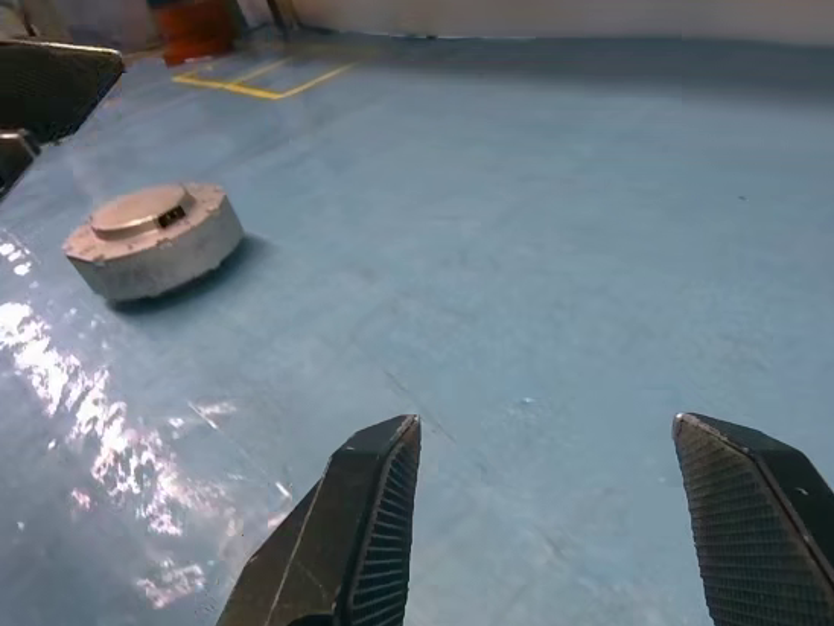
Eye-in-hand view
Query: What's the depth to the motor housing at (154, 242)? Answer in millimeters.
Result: approximately 350 millimeters
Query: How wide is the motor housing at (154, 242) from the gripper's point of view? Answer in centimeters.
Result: approximately 10 centimeters
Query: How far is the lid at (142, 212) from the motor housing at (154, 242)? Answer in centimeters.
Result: approximately 3 centimeters
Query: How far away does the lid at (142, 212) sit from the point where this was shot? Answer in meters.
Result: approximately 0.37 meters
